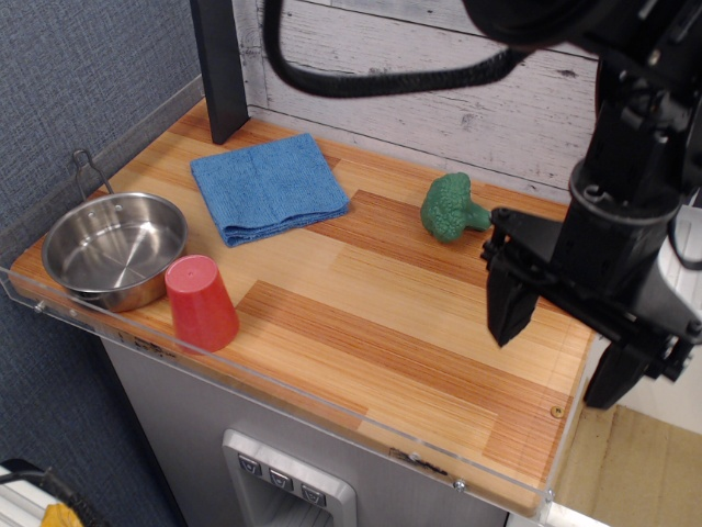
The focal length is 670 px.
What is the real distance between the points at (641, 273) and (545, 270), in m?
0.04
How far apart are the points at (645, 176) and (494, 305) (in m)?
0.11
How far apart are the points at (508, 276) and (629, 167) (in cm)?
8.4
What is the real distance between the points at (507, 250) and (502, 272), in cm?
1.1
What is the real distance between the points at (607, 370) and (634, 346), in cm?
1.9
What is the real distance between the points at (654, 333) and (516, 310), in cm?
6.7
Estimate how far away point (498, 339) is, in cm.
33.4
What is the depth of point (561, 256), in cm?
27.8
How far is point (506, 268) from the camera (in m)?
0.30
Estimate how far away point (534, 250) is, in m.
0.29
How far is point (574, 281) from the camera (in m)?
0.28
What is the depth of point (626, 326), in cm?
28.4
